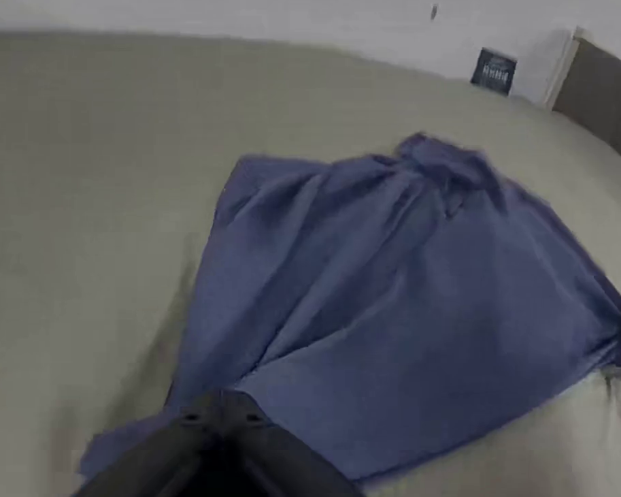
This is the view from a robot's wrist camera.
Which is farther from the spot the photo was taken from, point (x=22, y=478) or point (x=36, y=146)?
point (x=36, y=146)
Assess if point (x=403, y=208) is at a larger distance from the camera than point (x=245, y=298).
yes
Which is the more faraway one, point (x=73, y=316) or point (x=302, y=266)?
point (x=302, y=266)
